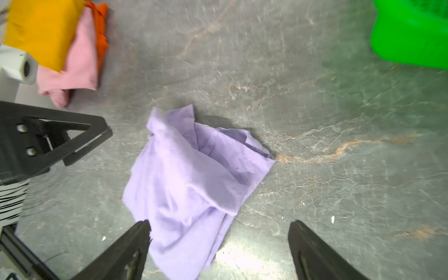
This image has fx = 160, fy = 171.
(1) Which direction and how far sideways to align the fingertips with the fabric @ (x=199, y=168)?
Solution: It's 0.027 m to the left.
(2) What's the camera's distance to the fabric @ (x=199, y=168)?
Solution: It's 0.205 m away.
